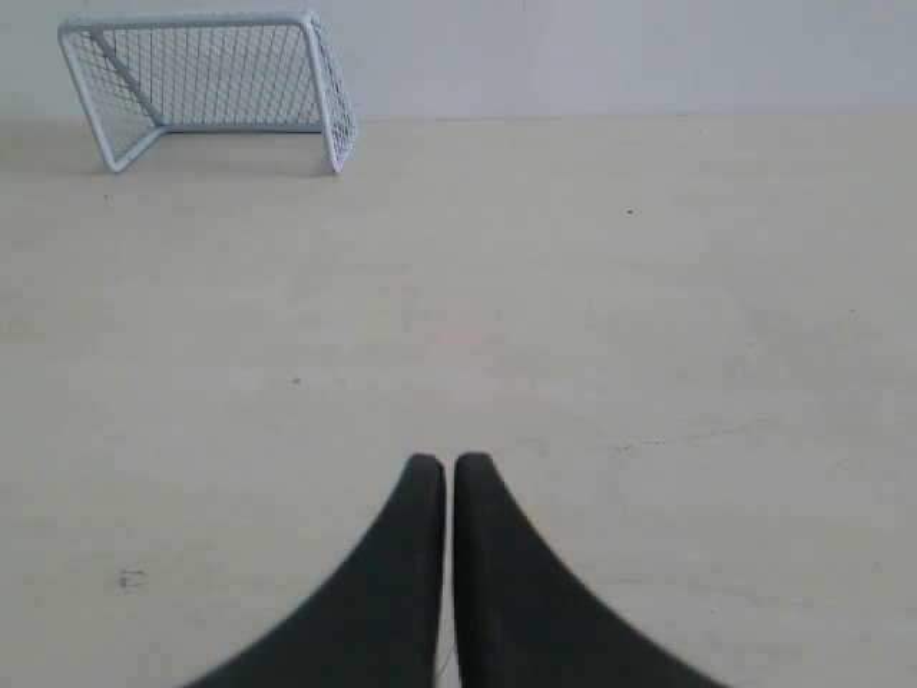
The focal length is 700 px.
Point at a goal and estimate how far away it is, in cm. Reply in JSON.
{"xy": [154, 75], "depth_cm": 64.4}
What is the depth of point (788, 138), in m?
0.599
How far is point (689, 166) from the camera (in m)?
0.570
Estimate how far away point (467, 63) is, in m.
0.636
